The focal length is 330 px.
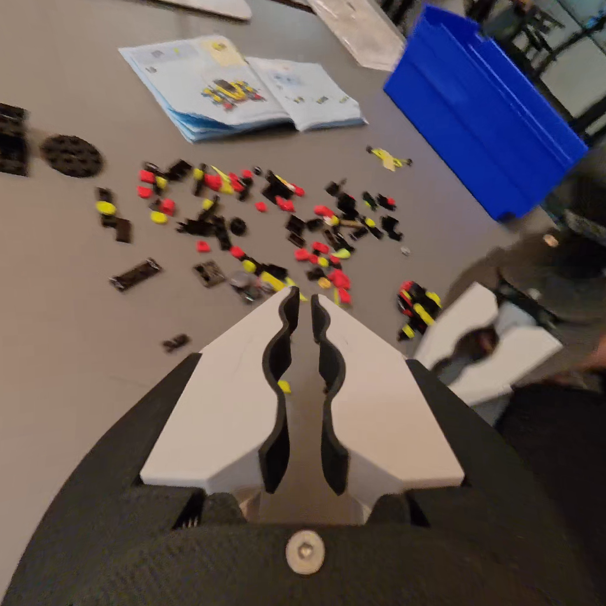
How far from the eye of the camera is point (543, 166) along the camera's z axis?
1.392ft

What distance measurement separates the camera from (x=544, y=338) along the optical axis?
20.2cm

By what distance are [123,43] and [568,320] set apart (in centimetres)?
40.2

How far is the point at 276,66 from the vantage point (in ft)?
1.318

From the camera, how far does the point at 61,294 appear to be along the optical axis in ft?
0.589

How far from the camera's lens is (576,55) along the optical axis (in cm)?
464.0

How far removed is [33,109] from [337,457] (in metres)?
0.286

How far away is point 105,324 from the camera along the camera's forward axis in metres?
0.182

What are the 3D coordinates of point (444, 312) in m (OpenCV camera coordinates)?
(0.101, 0.009, 0.233)

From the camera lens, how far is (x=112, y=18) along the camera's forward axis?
0.311 meters

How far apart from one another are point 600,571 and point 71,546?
0.265m

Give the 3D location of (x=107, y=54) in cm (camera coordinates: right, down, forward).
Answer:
(-15.5, -19.6, 28.6)

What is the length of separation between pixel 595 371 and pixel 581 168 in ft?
0.755

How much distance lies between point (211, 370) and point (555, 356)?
0.683 ft

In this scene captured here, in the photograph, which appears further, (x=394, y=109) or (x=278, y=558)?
(x=394, y=109)

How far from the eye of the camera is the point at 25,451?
141 millimetres

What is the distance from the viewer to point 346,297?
0.856ft

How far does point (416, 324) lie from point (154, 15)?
383mm

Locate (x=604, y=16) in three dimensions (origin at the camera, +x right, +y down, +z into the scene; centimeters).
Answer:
(231.8, -215.9, 265.2)
